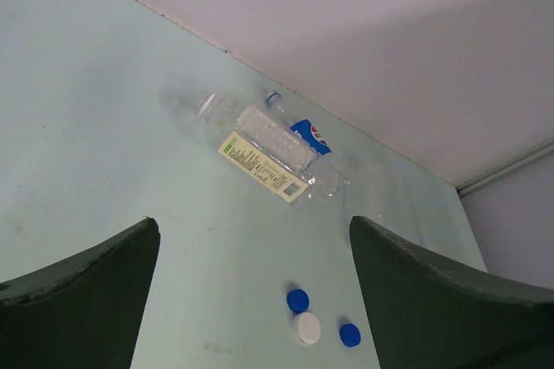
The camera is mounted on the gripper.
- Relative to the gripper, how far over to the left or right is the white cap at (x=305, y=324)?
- 6.7 cm to the right
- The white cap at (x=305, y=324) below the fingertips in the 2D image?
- Yes
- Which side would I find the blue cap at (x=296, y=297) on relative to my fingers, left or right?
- Right
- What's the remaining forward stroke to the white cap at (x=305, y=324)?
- 5.1 cm
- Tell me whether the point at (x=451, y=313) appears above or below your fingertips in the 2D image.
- Below
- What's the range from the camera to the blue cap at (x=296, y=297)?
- 44.4 cm
